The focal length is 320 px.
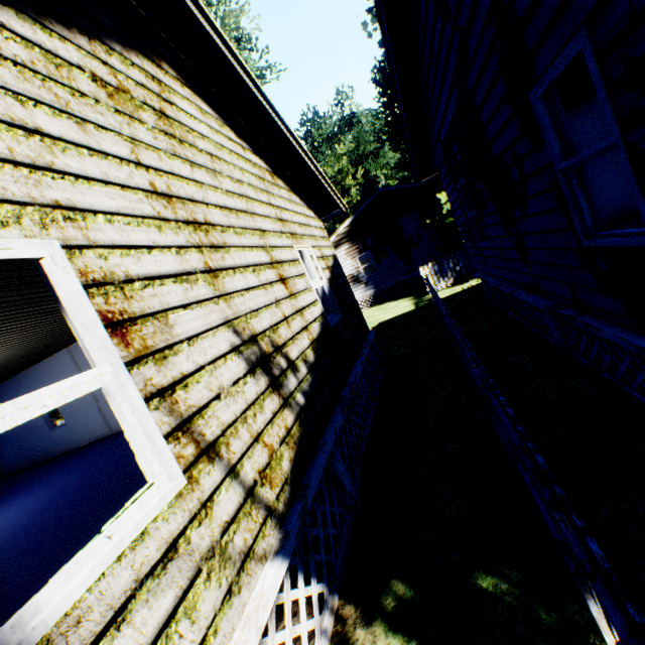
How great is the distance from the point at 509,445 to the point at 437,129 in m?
6.98

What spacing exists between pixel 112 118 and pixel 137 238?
3.69 ft

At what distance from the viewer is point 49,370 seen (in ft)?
39.0

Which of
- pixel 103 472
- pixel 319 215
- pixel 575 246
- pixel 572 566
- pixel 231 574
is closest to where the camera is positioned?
pixel 231 574

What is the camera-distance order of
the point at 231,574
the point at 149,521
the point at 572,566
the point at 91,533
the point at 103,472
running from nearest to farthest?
the point at 149,521
the point at 231,574
the point at 572,566
the point at 91,533
the point at 103,472

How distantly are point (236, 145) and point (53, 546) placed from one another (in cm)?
629

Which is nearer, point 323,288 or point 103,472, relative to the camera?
point 323,288

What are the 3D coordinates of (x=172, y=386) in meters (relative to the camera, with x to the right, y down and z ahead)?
(-1.00, 0.43, 2.16)

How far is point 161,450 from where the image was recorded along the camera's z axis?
1.90 m

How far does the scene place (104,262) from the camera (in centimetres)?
205

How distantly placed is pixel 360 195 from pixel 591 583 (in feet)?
184

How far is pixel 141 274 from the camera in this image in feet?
7.49

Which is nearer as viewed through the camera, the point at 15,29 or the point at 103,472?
the point at 15,29

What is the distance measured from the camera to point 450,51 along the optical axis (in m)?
4.67

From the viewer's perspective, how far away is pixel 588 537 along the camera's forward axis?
1.43 metres

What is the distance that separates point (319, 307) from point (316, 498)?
305 centimetres

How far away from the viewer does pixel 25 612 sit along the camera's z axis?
3.98 feet

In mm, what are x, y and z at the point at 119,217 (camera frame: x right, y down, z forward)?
(-1448, -751, 2299)

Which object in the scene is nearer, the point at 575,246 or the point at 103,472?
the point at 575,246

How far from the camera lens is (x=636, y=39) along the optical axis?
1.85m

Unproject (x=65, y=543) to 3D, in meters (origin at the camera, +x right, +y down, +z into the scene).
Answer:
(-3.51, 3.01, 4.39)

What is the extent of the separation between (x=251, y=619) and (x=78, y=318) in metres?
2.03

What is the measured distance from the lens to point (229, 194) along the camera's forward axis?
13.3 ft
